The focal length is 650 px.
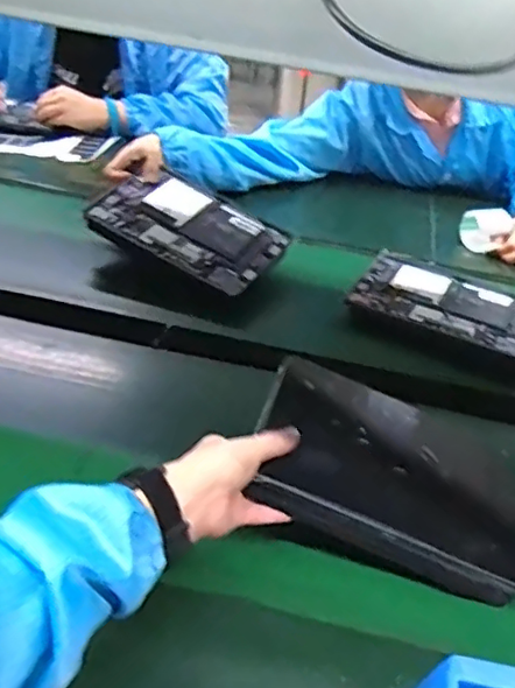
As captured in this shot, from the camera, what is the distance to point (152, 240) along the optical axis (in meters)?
0.901

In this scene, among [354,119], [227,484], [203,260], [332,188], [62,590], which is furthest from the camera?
[332,188]

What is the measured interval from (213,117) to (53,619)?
1.176m

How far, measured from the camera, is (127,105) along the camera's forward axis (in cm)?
130.9

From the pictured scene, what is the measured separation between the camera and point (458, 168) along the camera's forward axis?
3.994ft

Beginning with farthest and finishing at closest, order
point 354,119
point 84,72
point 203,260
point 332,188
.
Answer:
point 84,72
point 332,188
point 354,119
point 203,260

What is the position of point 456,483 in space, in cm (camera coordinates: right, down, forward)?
(18.3, 12.7, 57.9)

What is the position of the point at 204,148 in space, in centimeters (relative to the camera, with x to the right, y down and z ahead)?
(-8.0, -31.5, 106.2)

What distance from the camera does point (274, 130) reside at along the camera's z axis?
1.167 meters

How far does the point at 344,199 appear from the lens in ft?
4.196

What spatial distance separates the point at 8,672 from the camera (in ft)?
1.117

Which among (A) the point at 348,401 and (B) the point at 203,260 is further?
(B) the point at 203,260

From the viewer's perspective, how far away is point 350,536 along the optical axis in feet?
1.738

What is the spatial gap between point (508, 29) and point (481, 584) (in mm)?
428

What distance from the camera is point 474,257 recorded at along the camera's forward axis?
3.399 ft

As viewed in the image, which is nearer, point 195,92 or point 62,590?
point 62,590

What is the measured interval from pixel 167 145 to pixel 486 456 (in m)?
0.697

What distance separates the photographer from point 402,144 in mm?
1195

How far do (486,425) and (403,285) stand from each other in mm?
291

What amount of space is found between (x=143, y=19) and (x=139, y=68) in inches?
47.40

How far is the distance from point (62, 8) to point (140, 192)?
674 millimetres

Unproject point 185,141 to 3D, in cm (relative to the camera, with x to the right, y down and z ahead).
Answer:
(-10.9, -32.1, 104.7)

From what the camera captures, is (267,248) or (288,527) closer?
(288,527)
